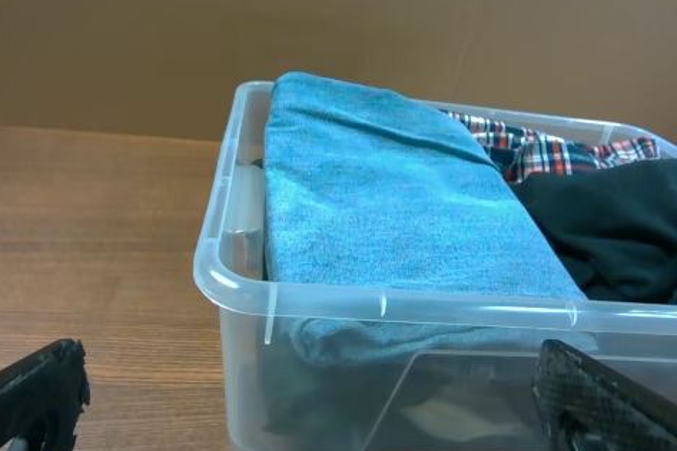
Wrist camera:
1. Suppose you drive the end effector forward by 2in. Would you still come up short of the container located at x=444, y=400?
Yes.
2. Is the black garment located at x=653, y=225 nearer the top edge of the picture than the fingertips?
Yes.
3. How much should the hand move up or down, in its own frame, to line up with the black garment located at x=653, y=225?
6.0cm down.
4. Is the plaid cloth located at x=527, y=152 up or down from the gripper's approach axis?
Down.
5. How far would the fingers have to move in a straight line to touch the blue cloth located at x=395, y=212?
19.6cm.
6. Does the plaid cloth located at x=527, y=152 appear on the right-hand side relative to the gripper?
Yes.
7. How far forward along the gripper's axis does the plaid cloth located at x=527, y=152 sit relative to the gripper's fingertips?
29.0cm.
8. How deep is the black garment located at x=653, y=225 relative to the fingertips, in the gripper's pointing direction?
16.4cm.
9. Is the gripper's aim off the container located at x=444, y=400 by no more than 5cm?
No.
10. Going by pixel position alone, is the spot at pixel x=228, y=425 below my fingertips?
Yes.
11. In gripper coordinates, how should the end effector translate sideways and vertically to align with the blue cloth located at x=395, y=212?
5.0cm right / 6.0cm down.
